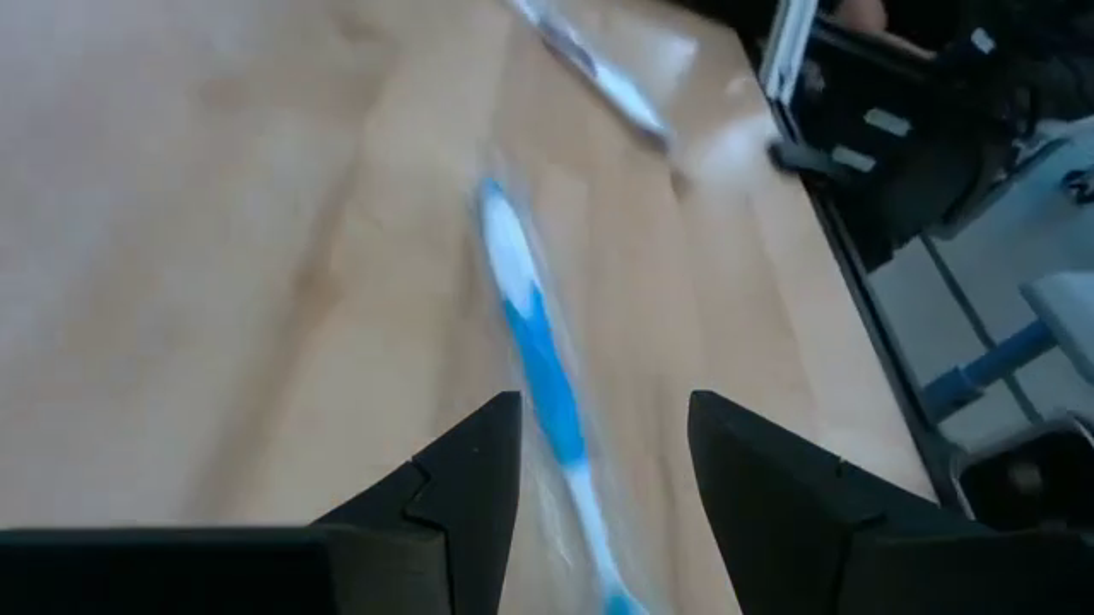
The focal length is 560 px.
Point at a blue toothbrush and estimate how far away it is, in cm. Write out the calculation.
Location: (532, 333)
Opposite edges: (534, 406), (575, 393)
Apparent size = sqrt((575 - 534)^2 + (406 - 393)^2) = 43 px
Physical size: about 1.4 cm
Depth = focal length * physical size / apparent size = 560 * 1.4 / 43 = 18.2 cm
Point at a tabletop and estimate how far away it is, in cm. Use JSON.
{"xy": [224, 257], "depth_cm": 17.2}
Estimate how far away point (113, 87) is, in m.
0.20
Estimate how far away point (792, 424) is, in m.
0.21
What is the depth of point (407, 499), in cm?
6.4
